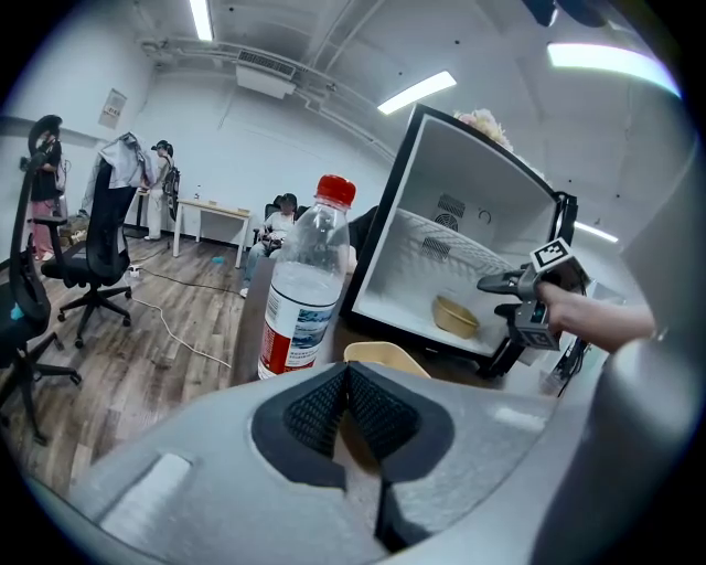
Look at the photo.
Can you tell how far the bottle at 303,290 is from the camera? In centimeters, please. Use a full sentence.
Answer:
The distance from the camera to the bottle at 303,290 is 12.8cm.
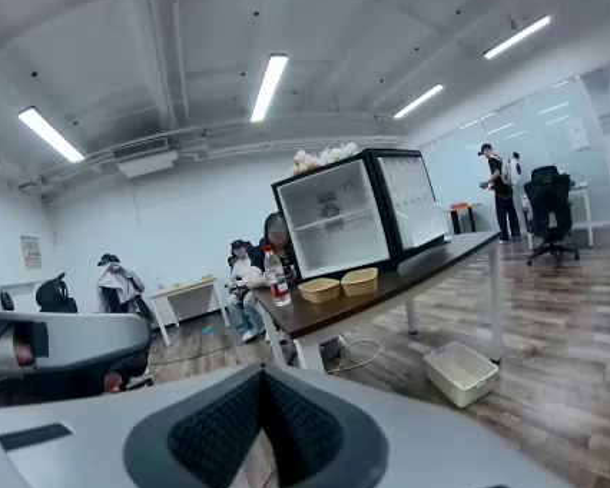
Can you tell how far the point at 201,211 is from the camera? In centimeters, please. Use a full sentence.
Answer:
The distance from the camera to the point at 201,211 is 354.3cm.
